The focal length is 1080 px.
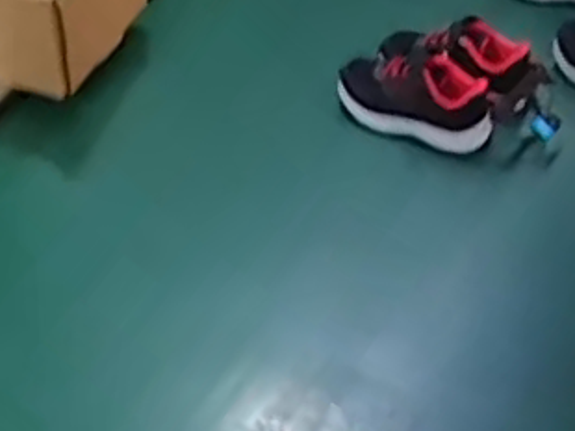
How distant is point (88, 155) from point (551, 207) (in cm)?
47.4

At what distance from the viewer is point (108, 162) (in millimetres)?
1114

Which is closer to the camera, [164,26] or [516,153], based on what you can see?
[516,153]

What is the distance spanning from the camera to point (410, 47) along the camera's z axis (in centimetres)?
107.1

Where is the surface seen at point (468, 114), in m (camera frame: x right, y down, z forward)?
(0.176, -0.099, 1.047)

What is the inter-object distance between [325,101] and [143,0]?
0.237m

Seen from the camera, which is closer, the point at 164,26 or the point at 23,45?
the point at 23,45

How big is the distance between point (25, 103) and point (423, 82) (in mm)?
417

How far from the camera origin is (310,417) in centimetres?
86.2

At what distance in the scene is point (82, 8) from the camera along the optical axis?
1068mm

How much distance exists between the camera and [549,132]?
105.5 centimetres

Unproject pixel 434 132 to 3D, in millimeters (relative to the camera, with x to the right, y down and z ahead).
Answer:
(146, -82, 1063)

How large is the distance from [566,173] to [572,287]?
0.114m

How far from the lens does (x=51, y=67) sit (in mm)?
1089

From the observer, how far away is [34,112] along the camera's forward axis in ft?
3.724

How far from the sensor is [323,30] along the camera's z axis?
154.1 centimetres

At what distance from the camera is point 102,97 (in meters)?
1.176

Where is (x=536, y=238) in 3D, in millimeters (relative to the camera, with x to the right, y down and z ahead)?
(251, 23, 1080)

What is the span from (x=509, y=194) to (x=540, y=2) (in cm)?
32.1

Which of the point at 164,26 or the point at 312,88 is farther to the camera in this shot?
the point at 164,26

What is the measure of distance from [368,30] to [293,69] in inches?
15.68
